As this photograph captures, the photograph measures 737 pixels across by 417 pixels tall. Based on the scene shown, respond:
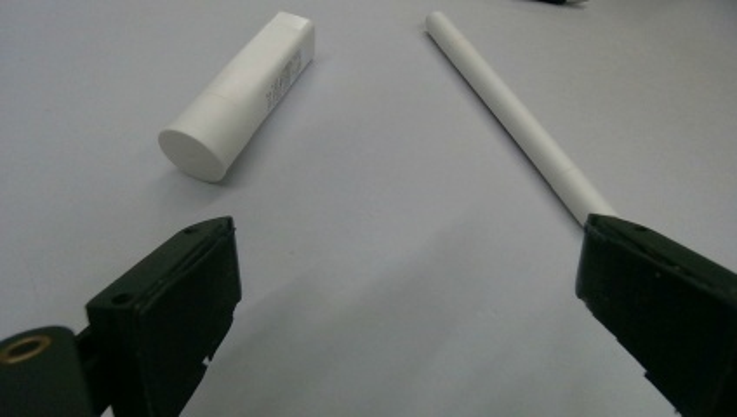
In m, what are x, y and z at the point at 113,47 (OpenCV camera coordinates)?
(-0.122, -0.077, 0.179)

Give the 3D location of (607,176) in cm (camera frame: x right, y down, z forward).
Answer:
(10.8, -1.5, 17.0)

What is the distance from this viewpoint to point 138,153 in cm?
14.8

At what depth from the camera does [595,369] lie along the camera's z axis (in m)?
0.122

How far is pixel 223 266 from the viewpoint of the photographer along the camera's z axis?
8.1 centimetres

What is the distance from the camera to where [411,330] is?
122 millimetres

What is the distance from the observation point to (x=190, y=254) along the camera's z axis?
0.071 m

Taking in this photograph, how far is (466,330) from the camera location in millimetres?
124

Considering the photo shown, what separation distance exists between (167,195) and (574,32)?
0.249 metres

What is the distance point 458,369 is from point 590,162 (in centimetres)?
11.8

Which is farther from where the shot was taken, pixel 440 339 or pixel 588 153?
pixel 588 153

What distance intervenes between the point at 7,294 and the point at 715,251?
255mm

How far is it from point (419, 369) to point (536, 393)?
0.037m

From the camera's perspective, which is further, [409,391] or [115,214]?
[115,214]

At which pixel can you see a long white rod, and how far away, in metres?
(513, 112), 0.171 metres

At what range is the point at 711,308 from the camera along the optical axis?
0.058 meters

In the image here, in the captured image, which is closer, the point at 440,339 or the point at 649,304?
the point at 649,304

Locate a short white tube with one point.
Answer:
(239, 96)

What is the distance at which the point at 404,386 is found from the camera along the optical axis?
11.2cm
